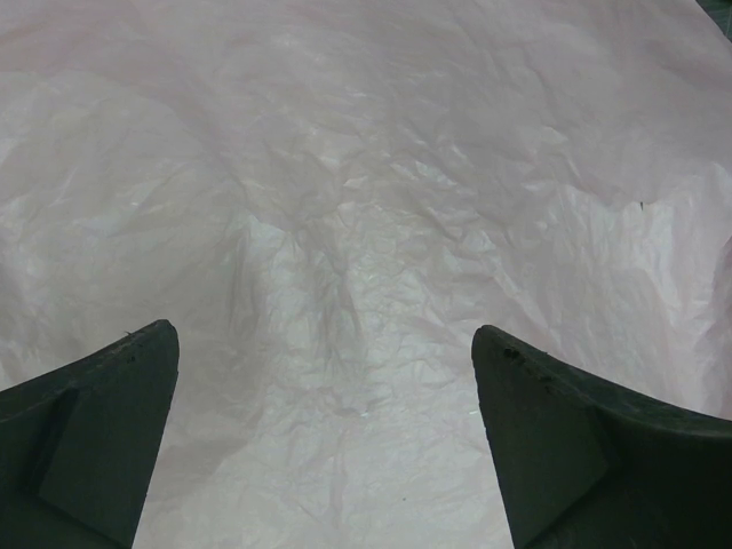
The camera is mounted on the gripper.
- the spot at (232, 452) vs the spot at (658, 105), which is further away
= spot at (658, 105)
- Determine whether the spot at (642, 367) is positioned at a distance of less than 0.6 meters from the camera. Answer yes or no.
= Yes.
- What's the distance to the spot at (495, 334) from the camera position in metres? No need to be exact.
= 0.13
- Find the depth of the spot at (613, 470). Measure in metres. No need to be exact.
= 0.08
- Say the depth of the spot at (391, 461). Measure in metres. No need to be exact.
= 0.28
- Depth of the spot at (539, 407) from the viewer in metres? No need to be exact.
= 0.10
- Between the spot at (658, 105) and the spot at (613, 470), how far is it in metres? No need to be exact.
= 0.35
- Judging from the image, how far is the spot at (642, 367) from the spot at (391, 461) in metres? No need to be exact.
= 0.18
